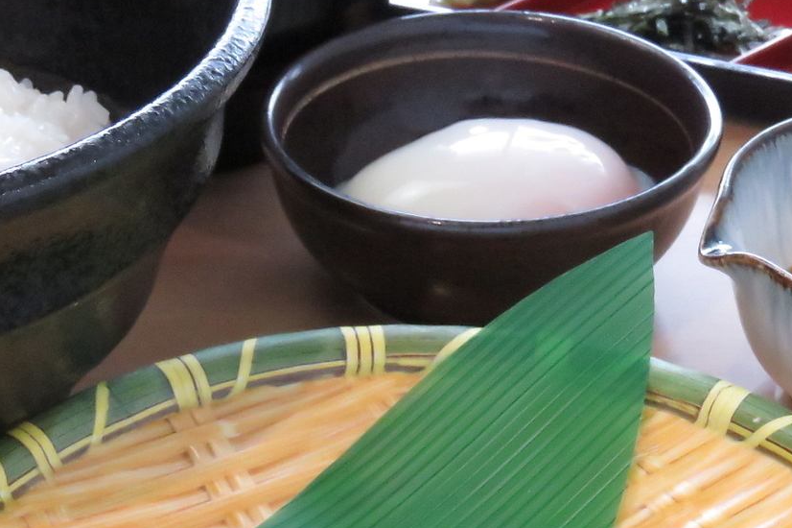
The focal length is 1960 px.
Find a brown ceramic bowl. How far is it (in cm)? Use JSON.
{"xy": [462, 86], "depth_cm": 48.8}
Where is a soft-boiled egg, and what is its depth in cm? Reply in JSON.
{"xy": [498, 173], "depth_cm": 45.1}
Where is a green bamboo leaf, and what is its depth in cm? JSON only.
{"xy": [384, 501], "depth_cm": 39.8}
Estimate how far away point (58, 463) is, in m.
0.39
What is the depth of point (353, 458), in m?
0.40
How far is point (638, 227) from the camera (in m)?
0.42
